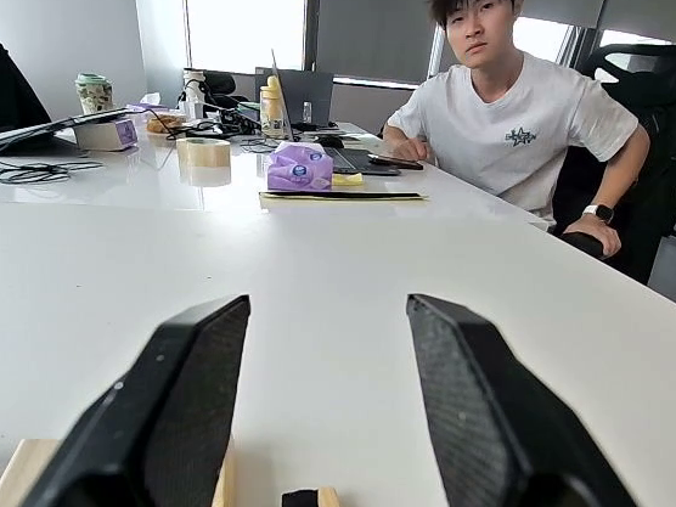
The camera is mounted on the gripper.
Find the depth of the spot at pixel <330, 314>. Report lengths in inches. Approximately 12.0 inches
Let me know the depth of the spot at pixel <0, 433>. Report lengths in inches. Approximately 7.1 inches
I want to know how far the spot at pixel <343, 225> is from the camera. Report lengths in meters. Approximately 0.511 meters
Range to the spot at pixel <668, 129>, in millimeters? Approximately 896 millimeters
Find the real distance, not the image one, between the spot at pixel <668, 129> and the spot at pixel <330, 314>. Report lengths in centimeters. Approximately 105.0 centimeters
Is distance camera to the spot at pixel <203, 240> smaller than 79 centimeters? Yes
